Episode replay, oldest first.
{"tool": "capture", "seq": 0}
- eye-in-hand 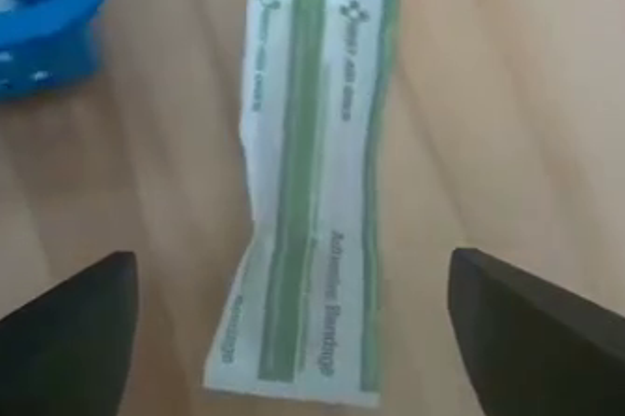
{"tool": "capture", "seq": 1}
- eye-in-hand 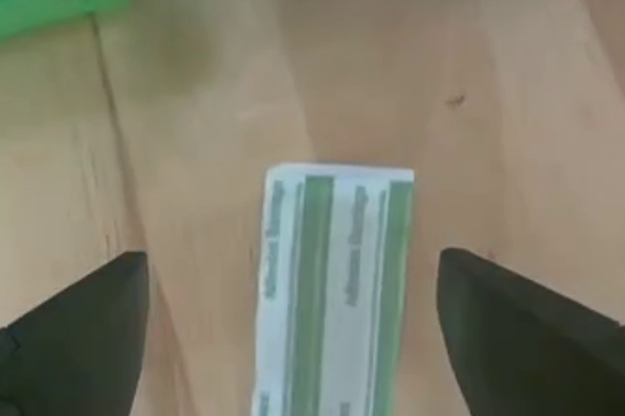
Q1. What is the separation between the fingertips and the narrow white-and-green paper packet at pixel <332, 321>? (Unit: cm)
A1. 4.4 centimeters

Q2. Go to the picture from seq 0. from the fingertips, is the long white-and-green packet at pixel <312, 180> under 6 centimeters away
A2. Yes

